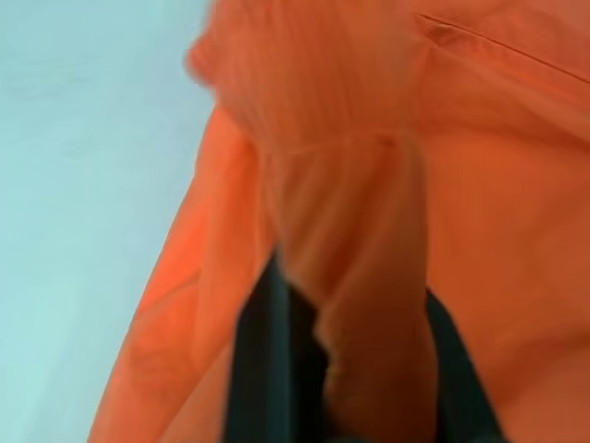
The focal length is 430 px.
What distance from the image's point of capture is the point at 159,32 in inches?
10.25

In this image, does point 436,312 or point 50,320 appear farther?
point 50,320

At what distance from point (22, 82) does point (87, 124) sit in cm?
7.3

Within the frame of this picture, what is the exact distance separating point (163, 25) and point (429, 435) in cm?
27.0

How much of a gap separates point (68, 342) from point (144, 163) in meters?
0.104

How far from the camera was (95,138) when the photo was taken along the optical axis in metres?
0.253

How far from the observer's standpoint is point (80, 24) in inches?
11.08

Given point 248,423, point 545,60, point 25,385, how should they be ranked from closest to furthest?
point 248,423 < point 545,60 < point 25,385

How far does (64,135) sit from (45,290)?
9.5 centimetres

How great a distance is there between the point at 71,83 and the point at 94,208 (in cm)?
9.2

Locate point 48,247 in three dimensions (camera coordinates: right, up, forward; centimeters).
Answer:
(-14.2, -1.5, 24.2)

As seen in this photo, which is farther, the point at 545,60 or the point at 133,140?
the point at 133,140

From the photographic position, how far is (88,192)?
9.61 inches

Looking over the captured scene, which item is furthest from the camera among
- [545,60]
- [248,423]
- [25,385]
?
[25,385]

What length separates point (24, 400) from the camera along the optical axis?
8.76 inches

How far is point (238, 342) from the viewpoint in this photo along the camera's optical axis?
0.212 ft

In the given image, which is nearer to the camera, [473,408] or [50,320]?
[473,408]

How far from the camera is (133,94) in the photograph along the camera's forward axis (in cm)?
25.3

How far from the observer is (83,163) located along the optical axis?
25.0 cm

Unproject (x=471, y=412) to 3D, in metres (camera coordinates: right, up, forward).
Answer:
(0.026, -0.028, 0.063)

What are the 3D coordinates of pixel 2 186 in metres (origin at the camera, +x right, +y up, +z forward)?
(-0.184, 0.022, 0.263)

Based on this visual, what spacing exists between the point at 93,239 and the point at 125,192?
0.032 meters

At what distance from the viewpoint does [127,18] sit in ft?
0.889
